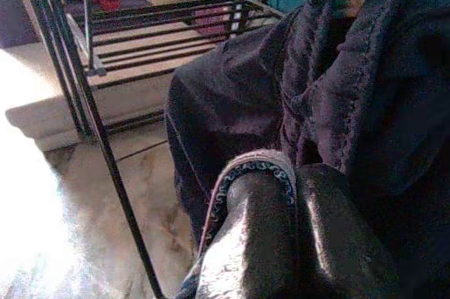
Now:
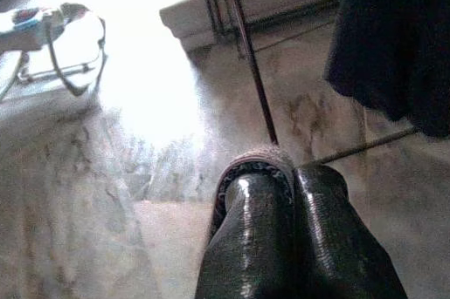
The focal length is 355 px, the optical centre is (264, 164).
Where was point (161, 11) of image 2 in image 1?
[9, 111]
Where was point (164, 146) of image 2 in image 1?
[7, 280]
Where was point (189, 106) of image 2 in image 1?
[44, 223]
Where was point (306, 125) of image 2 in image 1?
[186, 239]
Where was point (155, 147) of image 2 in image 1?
out of view
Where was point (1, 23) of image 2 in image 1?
out of view
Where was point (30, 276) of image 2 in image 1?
out of view
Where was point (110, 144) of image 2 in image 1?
out of view
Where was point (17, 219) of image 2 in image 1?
out of view
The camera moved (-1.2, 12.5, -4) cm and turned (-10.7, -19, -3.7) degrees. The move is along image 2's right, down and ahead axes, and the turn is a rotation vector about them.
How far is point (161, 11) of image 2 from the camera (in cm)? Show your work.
Same point in image 1: (9, 111)
Lens distortion: too large to triangulate
Depth by eye ≈ 122.7 cm
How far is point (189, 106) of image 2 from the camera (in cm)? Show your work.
Same point in image 1: (44, 223)
Lens distortion: small
Without the rotation = (44, 223) rotated by (10.7, 19, 3.7) degrees = (184, 144)
Disparity in y = 144 − 106 = 38 px
Pixels from centre = 144 − 164 = -20 px
Depth = (focal length × move down − pixels from centre × move ahead) ÷ disparity = (355 × 12.5 − (-20) × (-4)) ÷ 38 = (4437.5 − 80) ÷ 38 = 4357.5 ÷ 38 = 114.7 cm
